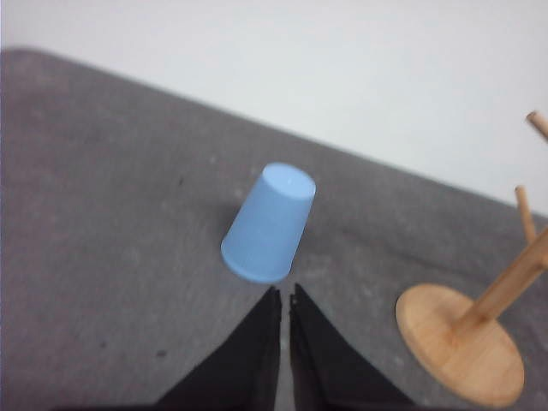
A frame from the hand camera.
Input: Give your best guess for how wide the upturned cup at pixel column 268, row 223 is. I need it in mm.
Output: About 71mm.
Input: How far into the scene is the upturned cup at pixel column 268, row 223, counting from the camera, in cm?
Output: The depth is 38.4cm.
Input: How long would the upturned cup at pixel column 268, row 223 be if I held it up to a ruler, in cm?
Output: It's 12.9cm long.
